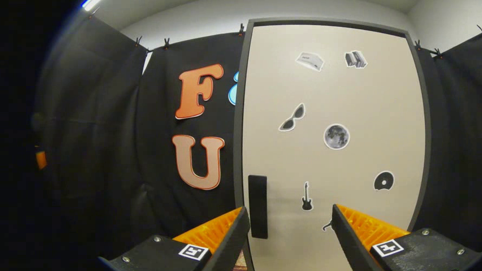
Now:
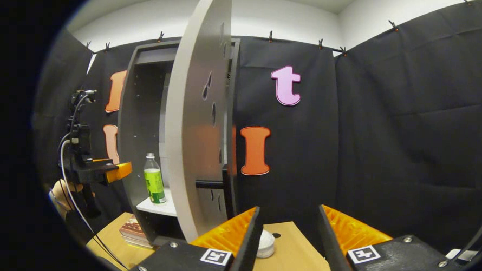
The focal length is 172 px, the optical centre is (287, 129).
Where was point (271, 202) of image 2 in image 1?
hidden
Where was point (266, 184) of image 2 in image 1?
hidden
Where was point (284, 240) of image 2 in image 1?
hidden
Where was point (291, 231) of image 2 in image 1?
hidden
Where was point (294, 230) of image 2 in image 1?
hidden
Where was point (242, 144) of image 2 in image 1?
hidden
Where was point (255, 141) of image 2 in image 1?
hidden
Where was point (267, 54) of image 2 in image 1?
hidden
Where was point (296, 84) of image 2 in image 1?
hidden
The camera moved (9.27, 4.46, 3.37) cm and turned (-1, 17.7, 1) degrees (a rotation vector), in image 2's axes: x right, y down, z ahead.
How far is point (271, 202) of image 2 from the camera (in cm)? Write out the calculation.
Match in image 1: hidden, so can't triangulate
Depth by eye ≈ 42.7 cm
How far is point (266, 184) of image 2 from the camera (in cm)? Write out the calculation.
Match in image 1: hidden, so can't triangulate
Depth by eye ≈ 42.5 cm
